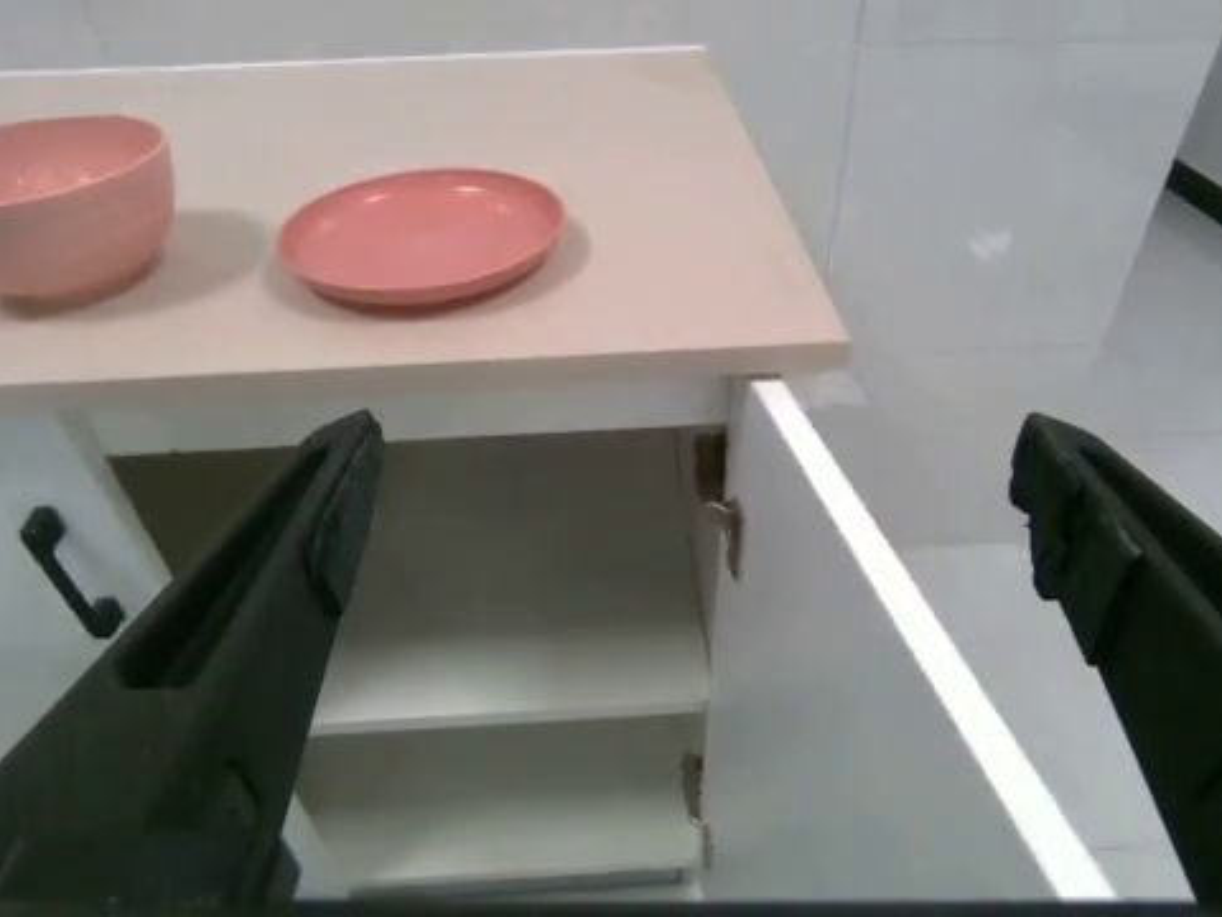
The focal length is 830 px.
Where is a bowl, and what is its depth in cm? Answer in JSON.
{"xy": [29, 202], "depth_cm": 40.2}
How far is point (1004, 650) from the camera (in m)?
1.151
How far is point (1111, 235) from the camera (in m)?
1.044
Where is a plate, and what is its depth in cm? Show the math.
Location: (426, 238)
Endpoints: (278, 253), (561, 224)
Span in the image = √((561 - 278)² + (253 - 224)²) = 284 px
True span ≈ 16.6 cm
Depth = focal length · true span / span in the image = 830 · 16.6 / 284 = 48.5 cm
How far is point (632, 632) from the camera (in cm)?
71.8
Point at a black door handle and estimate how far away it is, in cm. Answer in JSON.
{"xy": [42, 533], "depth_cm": 46.8}
